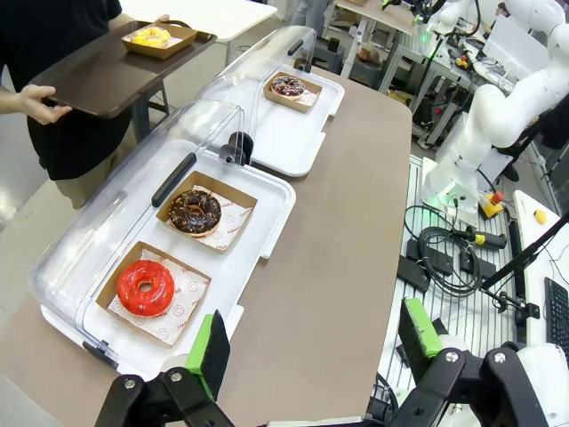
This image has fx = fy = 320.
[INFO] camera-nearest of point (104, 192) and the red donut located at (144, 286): point (104, 192)
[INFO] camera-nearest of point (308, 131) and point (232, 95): point (232, 95)
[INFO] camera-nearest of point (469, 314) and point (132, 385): point (132, 385)
